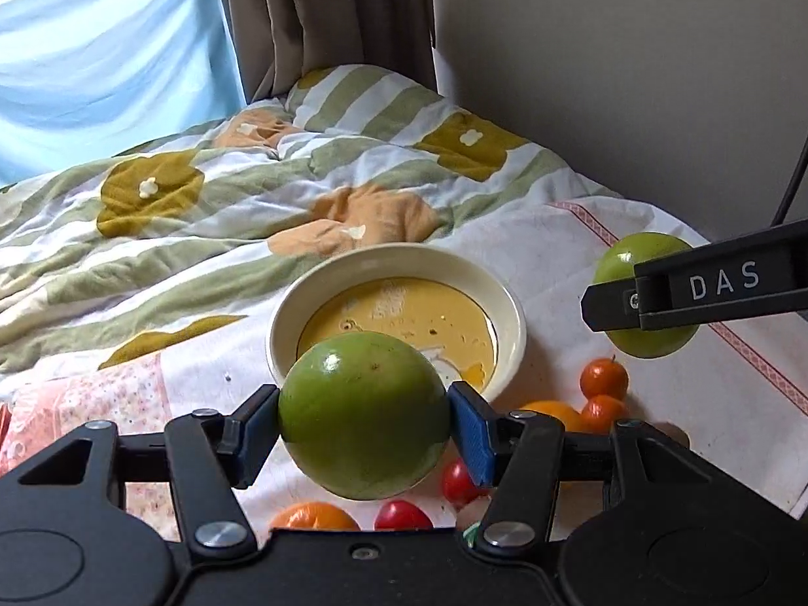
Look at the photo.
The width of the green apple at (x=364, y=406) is 4.7 cm.
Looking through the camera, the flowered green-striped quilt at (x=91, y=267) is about 80.1 cm away.
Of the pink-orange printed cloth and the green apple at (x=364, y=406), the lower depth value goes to the green apple.
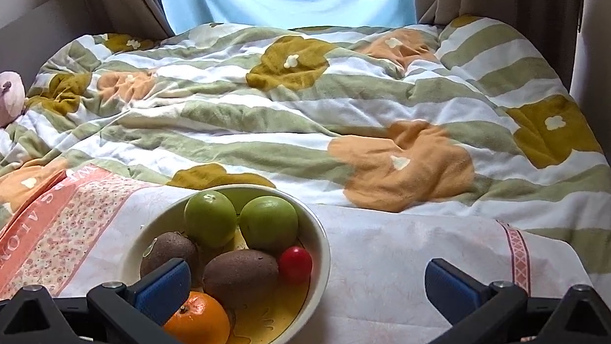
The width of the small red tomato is 2.8 cm.
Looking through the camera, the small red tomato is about 29.7 cm away.
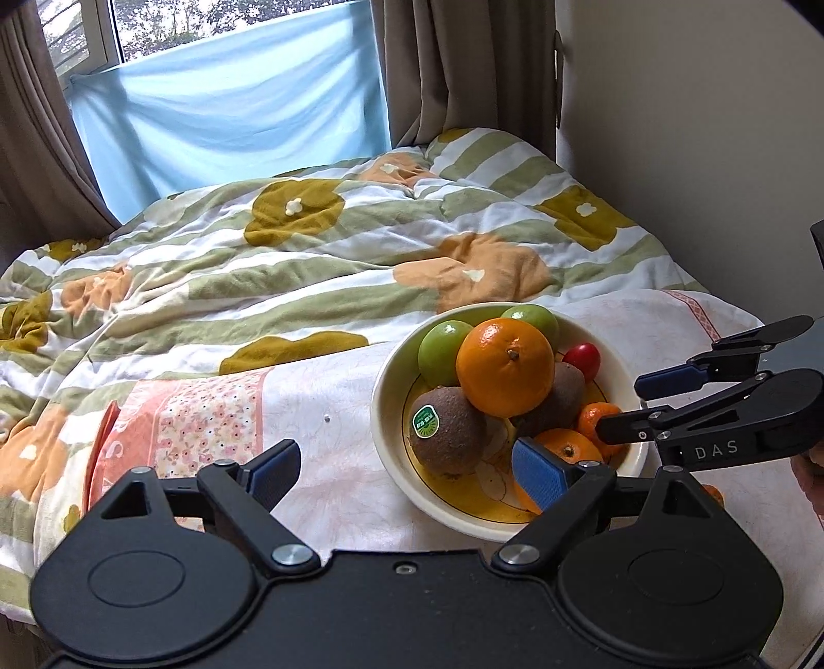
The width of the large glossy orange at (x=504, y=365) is 6.1 cm.
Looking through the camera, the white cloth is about 25.1 cm away.
